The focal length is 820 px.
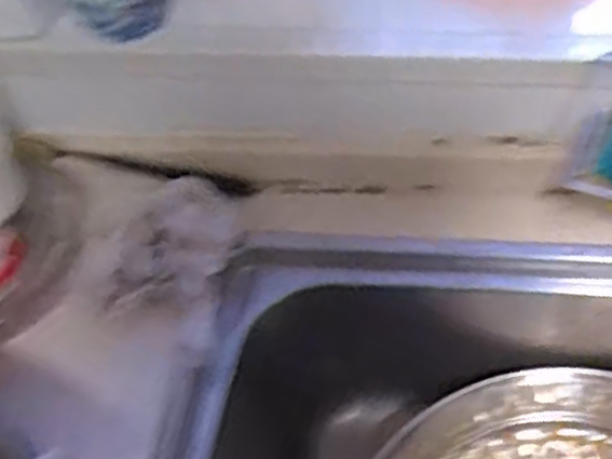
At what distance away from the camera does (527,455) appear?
0.72 meters

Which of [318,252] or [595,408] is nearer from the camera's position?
[318,252]

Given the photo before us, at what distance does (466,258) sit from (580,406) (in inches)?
8.24

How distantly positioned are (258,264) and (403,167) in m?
0.14

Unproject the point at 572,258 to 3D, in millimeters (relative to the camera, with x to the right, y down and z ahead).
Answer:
(206, 22, 607)

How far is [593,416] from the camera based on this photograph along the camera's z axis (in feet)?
2.36

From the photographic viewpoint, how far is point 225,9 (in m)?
0.62

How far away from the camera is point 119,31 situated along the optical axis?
0.61 meters

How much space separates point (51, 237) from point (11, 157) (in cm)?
7.2

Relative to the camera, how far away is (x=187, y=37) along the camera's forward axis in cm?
63.2

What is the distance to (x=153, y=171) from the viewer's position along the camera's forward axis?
2.384 feet

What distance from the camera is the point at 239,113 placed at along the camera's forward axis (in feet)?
2.14

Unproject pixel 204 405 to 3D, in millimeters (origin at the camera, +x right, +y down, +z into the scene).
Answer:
(-68, 125, 589)

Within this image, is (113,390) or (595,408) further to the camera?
(595,408)

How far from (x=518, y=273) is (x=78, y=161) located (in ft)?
1.20

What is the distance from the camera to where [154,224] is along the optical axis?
632 mm

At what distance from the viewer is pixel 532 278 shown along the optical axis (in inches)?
24.56

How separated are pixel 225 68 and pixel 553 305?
1.171 feet

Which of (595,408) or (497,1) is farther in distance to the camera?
(595,408)

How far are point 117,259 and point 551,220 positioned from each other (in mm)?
323

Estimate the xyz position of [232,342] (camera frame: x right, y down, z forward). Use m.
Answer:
(-0.050, 0.084, 0.611)
